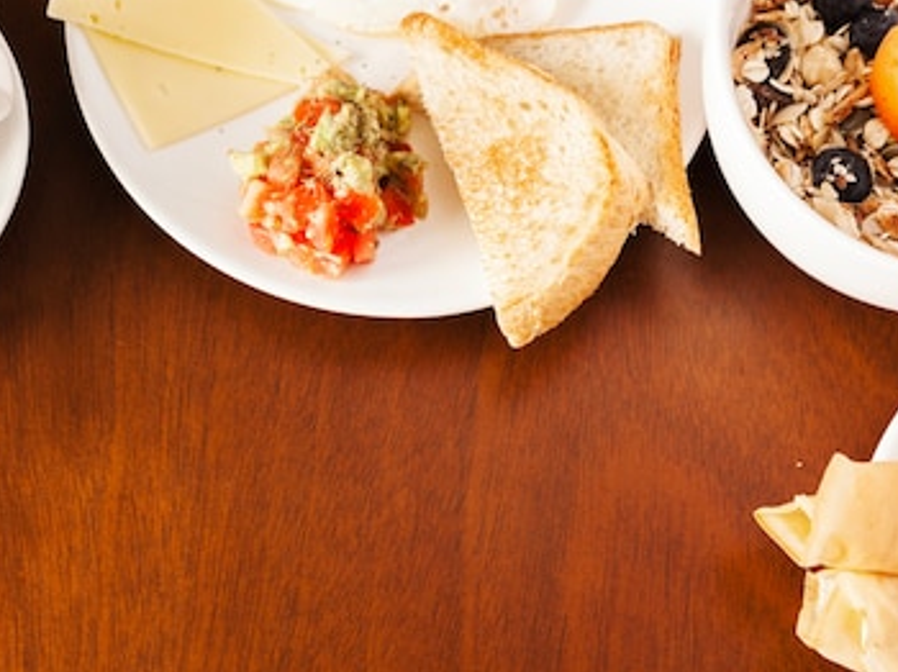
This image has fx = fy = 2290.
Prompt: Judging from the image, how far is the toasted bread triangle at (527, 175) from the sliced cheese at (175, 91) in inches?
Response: 4.5 inches

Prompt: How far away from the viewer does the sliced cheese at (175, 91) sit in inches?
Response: 28.6 inches

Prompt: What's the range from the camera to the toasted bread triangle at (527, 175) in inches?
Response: 28.2 inches

